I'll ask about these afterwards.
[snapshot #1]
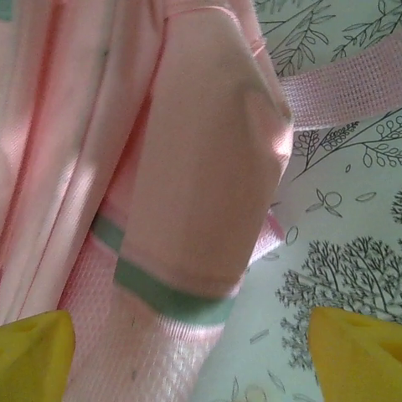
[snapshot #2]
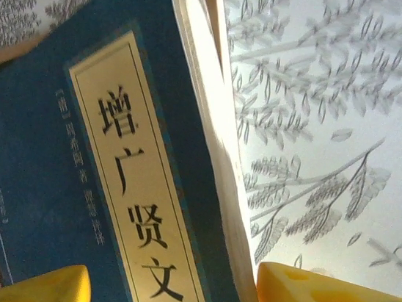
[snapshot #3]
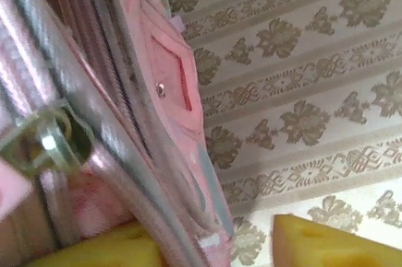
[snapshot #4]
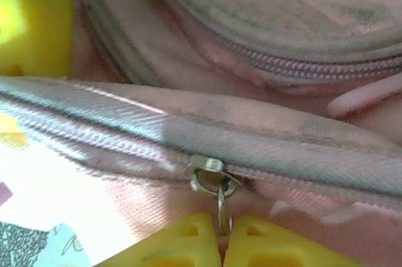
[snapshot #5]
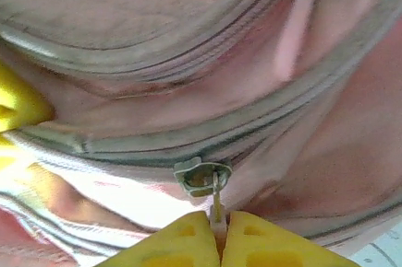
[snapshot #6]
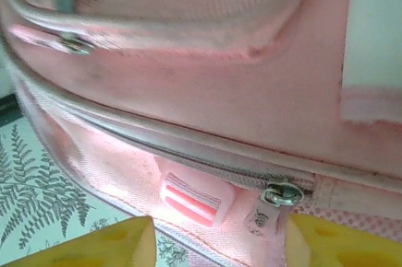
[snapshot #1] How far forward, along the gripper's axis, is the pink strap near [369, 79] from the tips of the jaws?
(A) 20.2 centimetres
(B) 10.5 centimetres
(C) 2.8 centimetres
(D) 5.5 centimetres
(D)
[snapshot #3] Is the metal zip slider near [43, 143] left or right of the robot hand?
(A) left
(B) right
(A)
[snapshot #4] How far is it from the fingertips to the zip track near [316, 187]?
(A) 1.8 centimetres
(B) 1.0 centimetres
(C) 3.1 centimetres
(C)
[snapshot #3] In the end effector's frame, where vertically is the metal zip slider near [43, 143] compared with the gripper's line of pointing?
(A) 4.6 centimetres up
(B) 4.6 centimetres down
(A)
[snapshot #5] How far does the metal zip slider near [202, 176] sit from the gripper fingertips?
1.7 centimetres
